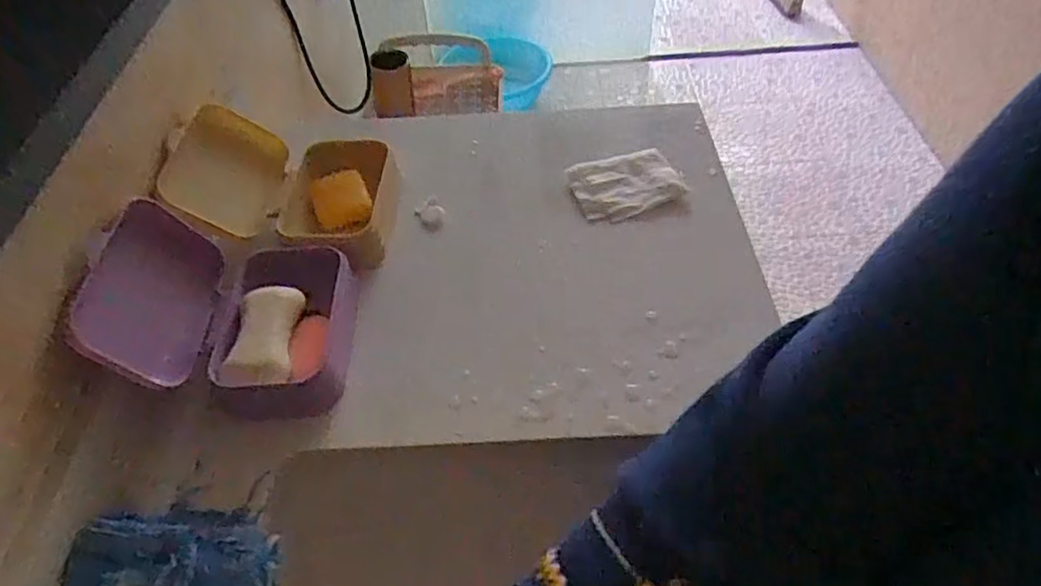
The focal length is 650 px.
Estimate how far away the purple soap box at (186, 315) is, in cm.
46.2
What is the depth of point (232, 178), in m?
0.529
